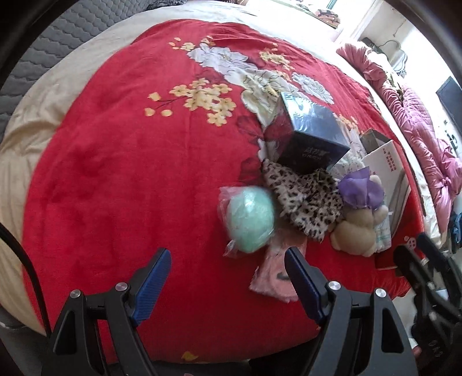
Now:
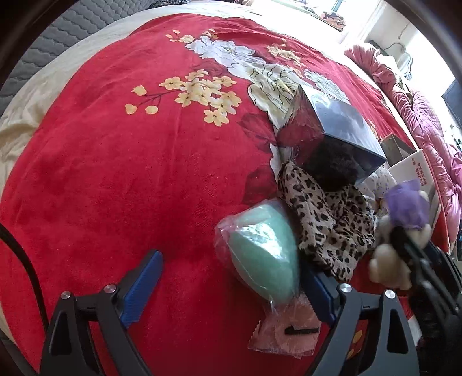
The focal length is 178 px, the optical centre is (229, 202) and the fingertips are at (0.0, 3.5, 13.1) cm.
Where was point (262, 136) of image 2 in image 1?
[253, 133]
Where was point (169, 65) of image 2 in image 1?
[175, 73]
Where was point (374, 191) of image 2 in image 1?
[345, 175]
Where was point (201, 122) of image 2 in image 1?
[205, 123]
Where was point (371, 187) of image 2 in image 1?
[342, 172]
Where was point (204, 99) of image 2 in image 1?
[206, 104]
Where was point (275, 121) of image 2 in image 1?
[263, 121]
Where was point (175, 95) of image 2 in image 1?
[184, 101]
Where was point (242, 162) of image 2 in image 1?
[236, 153]
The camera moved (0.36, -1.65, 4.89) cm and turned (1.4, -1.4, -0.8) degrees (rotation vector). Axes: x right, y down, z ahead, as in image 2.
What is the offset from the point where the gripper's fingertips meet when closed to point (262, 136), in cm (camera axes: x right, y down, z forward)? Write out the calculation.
In image 1: (253, 133)
Lens distortion: small
Corrected for the turn = (253, 133) rotated by (-1.4, 1.4, 0.8) degrees = (258, 138)
Disparity in x = 258 - 262 = -4 px, too small to triangulate
Depth ≈ 16.1 cm
Right of the camera ≈ 3.2 cm
Down from the camera ≈ -6.3 cm
From the fingertips = (right, down, depth) - fingertips = (3.2, -6.3, 16.1) - (0.0, 3.5, 13.1) = (3.2, -9.8, 3.0) cm
Between the fingers? no
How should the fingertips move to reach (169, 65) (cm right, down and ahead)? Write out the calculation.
In image 1: (175, 73)
Lens distortion: too large to triangulate
Depth ≈ 16.9 cm
Right of the camera ≈ -7.8 cm
Down from the camera ≈ -17.6 cm
From the fingertips = (right, down, depth) - fingertips = (-7.8, -17.6, 16.9) - (0.0, 3.5, 13.1) = (-7.8, -21.1, 3.8) cm
Between the fingers? no
